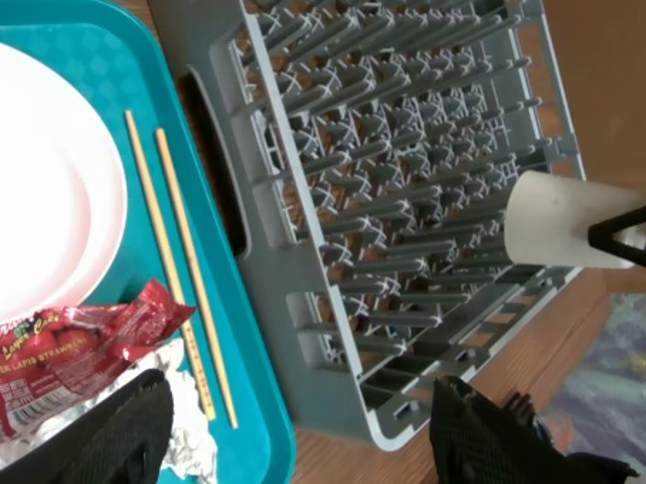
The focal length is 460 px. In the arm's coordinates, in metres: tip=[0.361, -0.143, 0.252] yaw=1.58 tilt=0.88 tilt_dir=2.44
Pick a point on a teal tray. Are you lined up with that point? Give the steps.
Teal tray: pixel (76, 32)
Spot straight below the gripper: (63, 336)
Error right in the picture ≈ -0.004 m
Error up in the picture ≈ 0.210 m
Picture right, in the arm's axes = (cos(yaw), sin(yaw)) = (cos(1.58), sin(1.58)) = (-0.009, 1.000)
Picture up, in the arm's axes = (-sin(yaw), cos(yaw)) = (-1.000, -0.009)
Move = error right · picture right + error up · picture up = -0.004 · (-0.009, 1.000) + 0.210 · (-1.000, -0.009) = (-0.210, -0.006) m
Goal = tip + move = (0.361, -0.143) + (-0.210, -0.006) = (0.151, -0.149) m
Distance to move = √((-0.210)² + (-0.006)²) = 0.210 m
Lined up (within 0.02 m)? 0.210 ≥ 0.02, so no
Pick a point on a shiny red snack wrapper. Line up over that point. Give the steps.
Shiny red snack wrapper: pixel (37, 363)
Spot straight below the gripper: (63, 336)
Error right in the picture ≈ -0.013 m
Error up in the picture ≈ -0.014 m
Picture right, in the arm's axes = (cos(yaw), sin(yaw)) = (cos(1.58), sin(1.58)) = (-0.009, 1.000)
Picture up, in the arm's axes = (-sin(yaw), cos(yaw)) = (-1.000, -0.009)
Move = error right · picture right + error up · picture up = -0.013 · (-0.009, 1.000) + (-0.014) · (-1.000, -0.009) = (0.014, -0.013) m
Goal = tip + move = (0.361, -0.143) + (0.014, -0.013) = (0.375, -0.156) m
Distance to move = √(0.014² + (-0.013)²) = 0.019 m
Lined up to begin with (within 0.02 m)? 0.019 < 0.02, so yes
